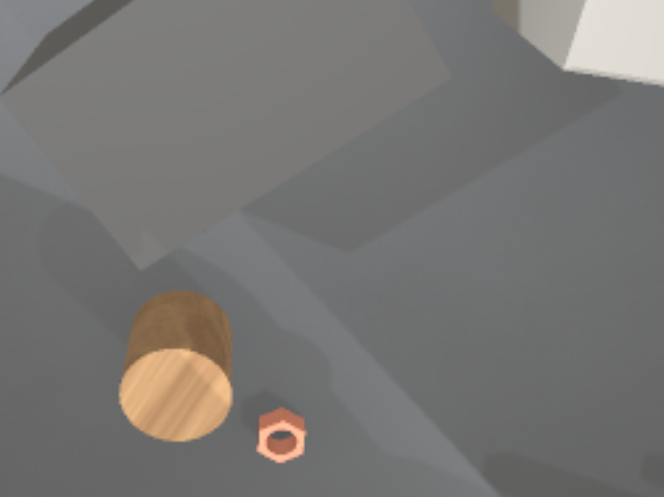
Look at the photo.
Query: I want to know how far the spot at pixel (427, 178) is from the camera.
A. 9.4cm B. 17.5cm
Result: B.
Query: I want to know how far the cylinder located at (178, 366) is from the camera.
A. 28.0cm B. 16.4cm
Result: B.
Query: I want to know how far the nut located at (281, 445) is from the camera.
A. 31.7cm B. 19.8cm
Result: B.
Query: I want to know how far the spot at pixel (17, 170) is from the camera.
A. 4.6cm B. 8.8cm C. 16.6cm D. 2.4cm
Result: C.
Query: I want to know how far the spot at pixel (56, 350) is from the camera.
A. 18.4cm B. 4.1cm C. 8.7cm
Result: A.
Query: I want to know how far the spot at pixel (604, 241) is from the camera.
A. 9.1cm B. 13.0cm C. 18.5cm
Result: C.
